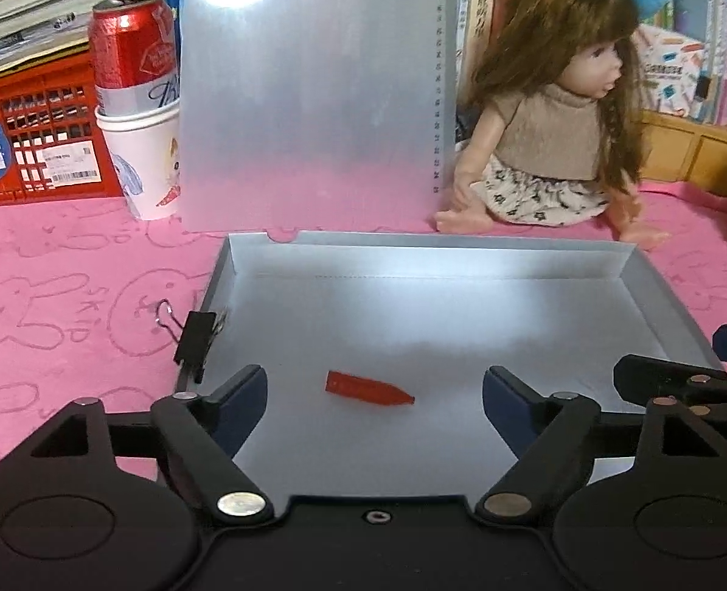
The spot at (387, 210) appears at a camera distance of 0.362 metres.
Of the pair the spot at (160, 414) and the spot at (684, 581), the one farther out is the spot at (160, 414).
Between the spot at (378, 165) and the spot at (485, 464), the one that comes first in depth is the spot at (485, 464).
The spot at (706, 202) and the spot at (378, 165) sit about 0.420 metres from each other.
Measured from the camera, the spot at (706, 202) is 0.436 metres away.
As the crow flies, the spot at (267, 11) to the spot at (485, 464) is 0.345 metres.
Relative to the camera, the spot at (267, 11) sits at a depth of 0.299 metres.
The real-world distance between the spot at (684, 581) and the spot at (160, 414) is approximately 0.099 metres.
